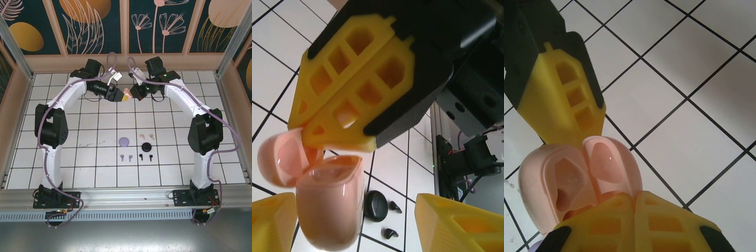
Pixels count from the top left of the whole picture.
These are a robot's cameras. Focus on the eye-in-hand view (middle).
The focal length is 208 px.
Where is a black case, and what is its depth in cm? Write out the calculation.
Position in the image: (376, 204)
Opposite edges: (374, 221), (377, 190)
Span in pixels = √((377 − 374)² + (221 − 190)²) = 31 px
Physical span ≈ 4.7 cm
Distance from the camera = focal length × physical span ÷ span in pixels = 208 × 4.7 ÷ 31 = 31.5 cm
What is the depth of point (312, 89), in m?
0.091
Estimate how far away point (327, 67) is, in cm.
8.8
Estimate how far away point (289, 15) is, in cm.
41.5
